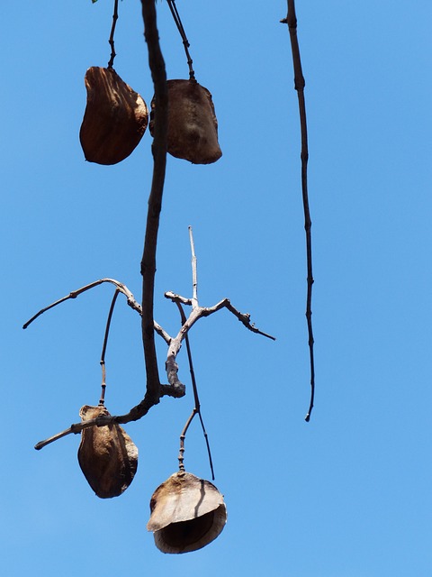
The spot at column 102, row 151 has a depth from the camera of 803 mm.
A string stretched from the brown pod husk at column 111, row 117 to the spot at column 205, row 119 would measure 62 mm.
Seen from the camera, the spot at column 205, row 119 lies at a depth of 817 mm.
